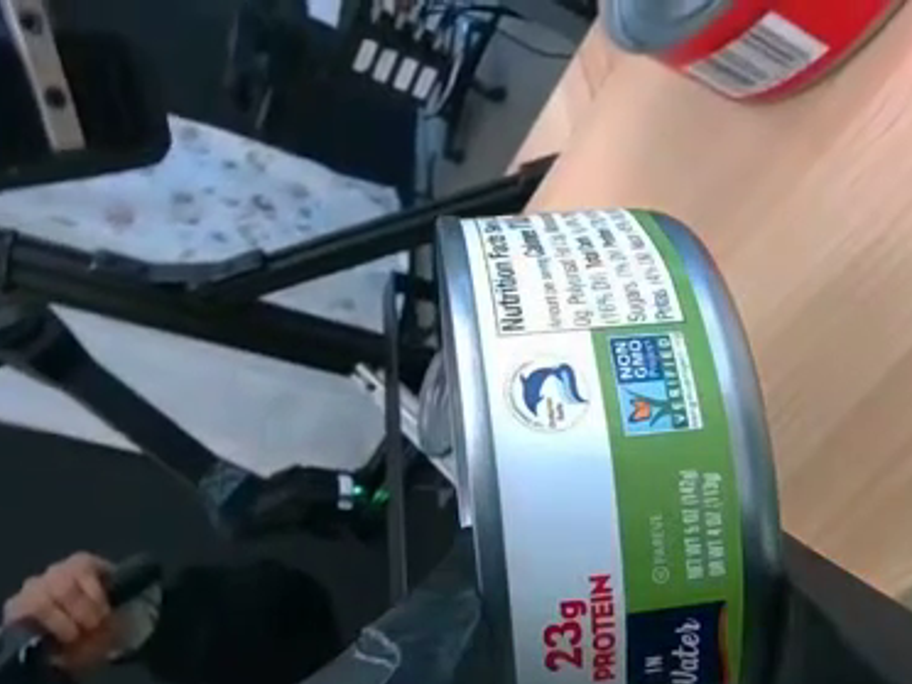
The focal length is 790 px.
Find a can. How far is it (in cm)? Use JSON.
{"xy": [616, 486], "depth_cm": 8.6}
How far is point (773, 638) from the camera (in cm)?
8.9
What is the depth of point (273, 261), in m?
0.57
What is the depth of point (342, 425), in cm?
303.5
